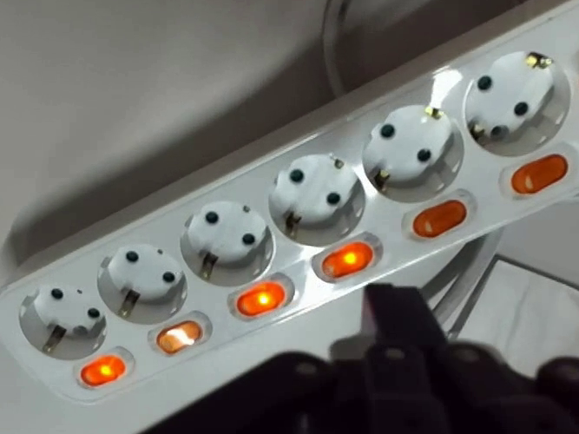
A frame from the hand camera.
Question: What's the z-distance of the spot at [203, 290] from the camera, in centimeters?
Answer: Around 27.5 centimeters.

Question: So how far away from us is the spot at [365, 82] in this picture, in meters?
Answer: Close to 0.290 meters.

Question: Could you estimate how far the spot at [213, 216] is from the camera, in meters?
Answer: The camera is 0.280 meters from the spot at [213, 216].

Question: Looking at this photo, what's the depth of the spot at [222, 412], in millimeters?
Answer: Depth: 104 millimeters.

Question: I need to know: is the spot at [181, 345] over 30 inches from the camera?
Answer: No.

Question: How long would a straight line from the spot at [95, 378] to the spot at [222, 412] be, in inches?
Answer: They're about 8.2 inches apart.

